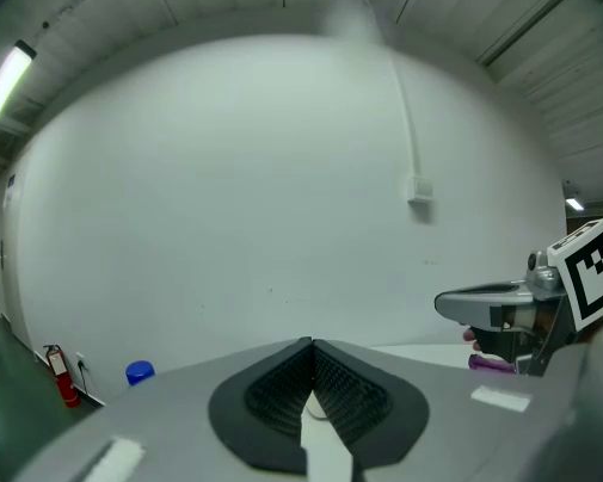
The real-world distance between the point at (x=219, y=214) and the point at (x=183, y=301) is approximately 13.5 in.
From the point at (x=475, y=298) to the point at (x=440, y=309) it is 1.5 in.
The z-distance from the camera to the point at (x=440, y=240) is 24.0 in.
The point at (x=192, y=292) lies at roughly 22.7 in from the camera.
